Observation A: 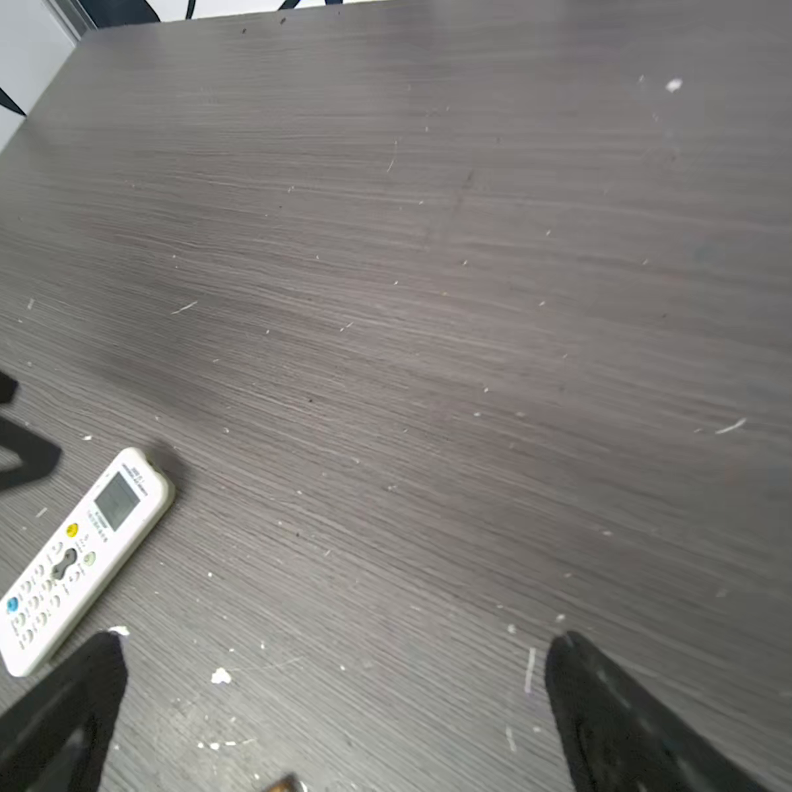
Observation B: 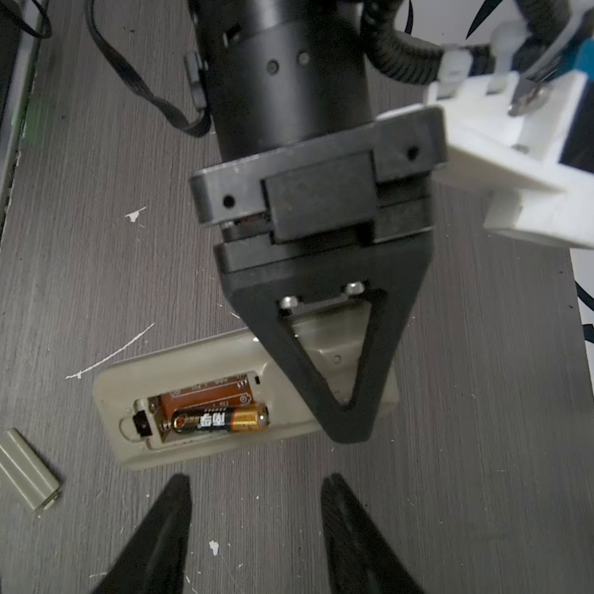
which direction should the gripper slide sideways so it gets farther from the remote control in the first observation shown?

right

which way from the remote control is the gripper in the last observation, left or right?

right

